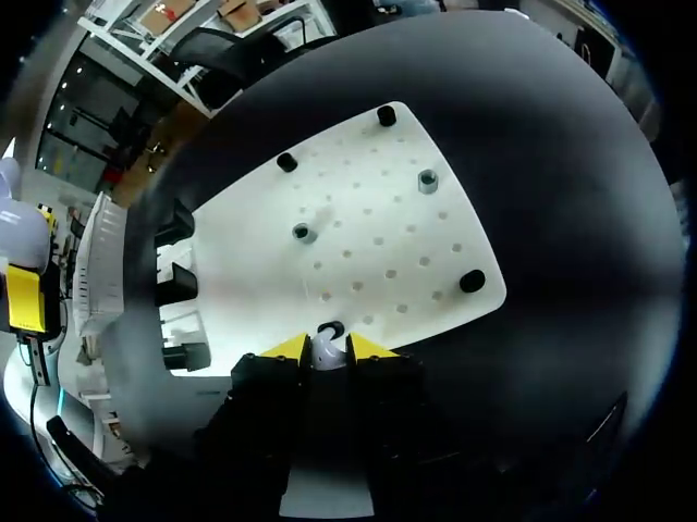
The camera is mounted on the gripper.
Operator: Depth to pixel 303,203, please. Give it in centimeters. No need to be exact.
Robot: 15
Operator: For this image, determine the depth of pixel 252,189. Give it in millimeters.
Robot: 174
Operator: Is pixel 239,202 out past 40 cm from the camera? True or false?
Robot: false
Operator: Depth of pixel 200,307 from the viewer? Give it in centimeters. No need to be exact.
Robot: 17
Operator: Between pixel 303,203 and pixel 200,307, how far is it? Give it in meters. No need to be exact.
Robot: 0.12
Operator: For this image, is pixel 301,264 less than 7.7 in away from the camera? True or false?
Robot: true
